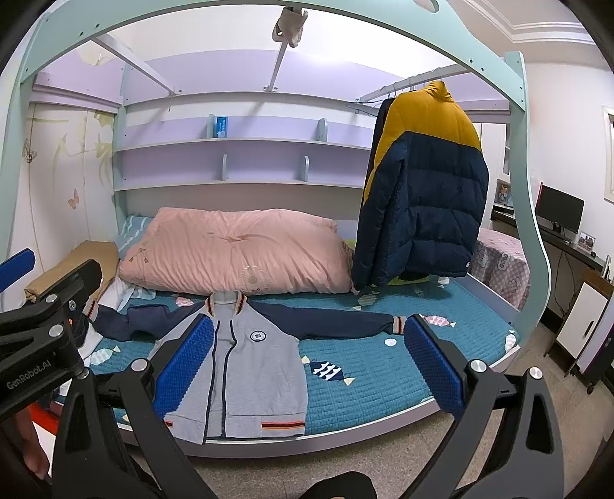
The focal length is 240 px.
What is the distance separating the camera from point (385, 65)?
117.2 cm

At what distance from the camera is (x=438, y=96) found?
2.032ft

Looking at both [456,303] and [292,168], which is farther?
[292,168]

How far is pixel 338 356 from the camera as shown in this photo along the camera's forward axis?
0.653 meters

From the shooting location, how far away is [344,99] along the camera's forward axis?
1.244m

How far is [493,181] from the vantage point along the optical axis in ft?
5.314

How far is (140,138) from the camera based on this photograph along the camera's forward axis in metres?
1.062

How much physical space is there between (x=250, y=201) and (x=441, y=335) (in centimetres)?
119.6

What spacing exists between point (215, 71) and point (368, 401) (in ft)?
5.456

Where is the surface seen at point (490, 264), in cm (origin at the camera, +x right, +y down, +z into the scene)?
(88.8, 6.6, 89.6)

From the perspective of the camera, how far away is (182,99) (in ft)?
3.474

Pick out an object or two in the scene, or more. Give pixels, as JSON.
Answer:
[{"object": "monitor", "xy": [560, 209]}]

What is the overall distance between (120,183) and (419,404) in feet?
5.917

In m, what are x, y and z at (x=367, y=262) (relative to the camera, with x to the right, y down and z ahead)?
(0.212, 0.042, 0.807)

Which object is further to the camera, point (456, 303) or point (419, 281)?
point (419, 281)

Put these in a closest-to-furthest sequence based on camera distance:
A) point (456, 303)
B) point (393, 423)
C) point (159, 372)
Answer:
1. point (159, 372)
2. point (393, 423)
3. point (456, 303)

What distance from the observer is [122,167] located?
108.4 centimetres

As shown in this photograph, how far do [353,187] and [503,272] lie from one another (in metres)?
0.978
